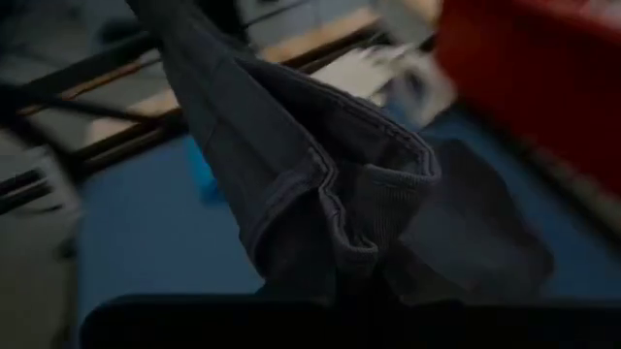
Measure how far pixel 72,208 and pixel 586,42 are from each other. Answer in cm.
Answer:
82.5 cm.
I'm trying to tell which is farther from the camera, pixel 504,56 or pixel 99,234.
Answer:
Pixel 99,234.
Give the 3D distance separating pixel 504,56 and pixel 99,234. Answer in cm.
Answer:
71.1 cm.
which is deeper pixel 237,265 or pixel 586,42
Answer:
Pixel 237,265.
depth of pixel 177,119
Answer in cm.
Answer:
65.5 cm.
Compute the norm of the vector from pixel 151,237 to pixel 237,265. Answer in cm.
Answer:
17.2 cm.
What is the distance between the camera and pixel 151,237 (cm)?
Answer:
53.7 cm.
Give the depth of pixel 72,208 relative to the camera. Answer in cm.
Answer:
60.6 cm.
